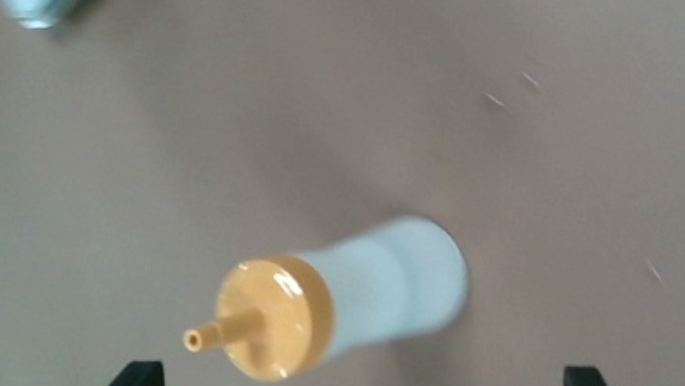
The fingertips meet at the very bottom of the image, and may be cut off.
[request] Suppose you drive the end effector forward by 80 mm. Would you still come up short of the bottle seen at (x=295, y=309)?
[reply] Yes.
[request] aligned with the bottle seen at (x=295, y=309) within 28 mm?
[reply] No.
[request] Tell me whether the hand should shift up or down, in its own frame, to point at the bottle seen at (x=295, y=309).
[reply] Down.
